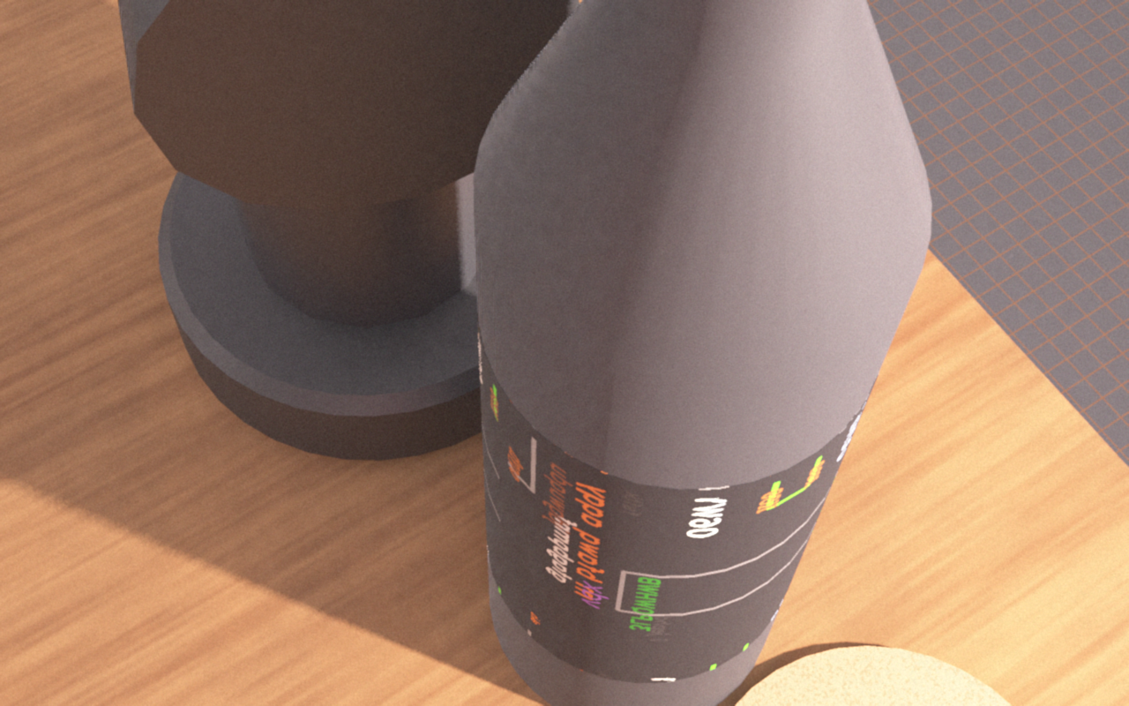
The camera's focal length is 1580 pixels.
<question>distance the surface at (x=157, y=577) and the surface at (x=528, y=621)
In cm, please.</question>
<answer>approx. 11.4 centimetres</answer>
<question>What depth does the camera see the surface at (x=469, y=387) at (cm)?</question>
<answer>approx. 41.7 centimetres</answer>
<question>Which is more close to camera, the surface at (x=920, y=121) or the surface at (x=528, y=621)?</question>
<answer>the surface at (x=528, y=621)</answer>
